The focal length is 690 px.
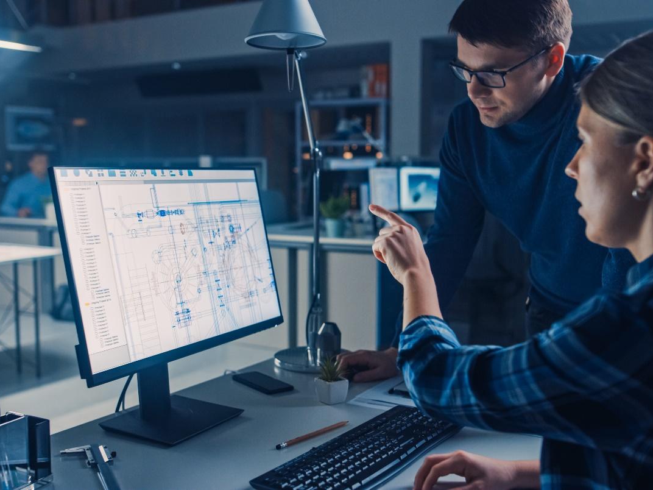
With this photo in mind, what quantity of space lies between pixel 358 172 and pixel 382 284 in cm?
100

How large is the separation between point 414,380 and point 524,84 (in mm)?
749

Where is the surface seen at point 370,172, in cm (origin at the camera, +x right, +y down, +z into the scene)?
(25, -42, 399)

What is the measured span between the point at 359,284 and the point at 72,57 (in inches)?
241

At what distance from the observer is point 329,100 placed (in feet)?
24.5

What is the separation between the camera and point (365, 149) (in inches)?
300

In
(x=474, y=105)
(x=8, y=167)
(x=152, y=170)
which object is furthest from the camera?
(x=8, y=167)

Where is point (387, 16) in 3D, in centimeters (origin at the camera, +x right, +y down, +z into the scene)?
(55, -206, 622)

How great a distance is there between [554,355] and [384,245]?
353 millimetres

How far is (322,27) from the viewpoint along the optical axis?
6541mm

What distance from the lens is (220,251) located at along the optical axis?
1.29 m

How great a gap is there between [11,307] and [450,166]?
4.97 meters

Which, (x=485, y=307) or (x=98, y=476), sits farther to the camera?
(x=485, y=307)

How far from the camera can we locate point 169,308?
1.14 metres

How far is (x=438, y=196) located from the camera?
165cm

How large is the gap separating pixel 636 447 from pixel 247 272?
0.84 m

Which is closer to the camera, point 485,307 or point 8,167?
point 485,307

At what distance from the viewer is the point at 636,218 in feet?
2.36

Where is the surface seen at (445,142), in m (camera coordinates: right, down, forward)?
(0.28, -0.24, 1.60)

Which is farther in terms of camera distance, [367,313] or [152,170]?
[367,313]

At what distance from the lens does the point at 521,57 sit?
1301 millimetres

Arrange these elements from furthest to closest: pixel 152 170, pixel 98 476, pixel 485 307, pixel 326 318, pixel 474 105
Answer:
pixel 326 318, pixel 485 307, pixel 474 105, pixel 152 170, pixel 98 476

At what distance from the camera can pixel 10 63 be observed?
8.55 meters
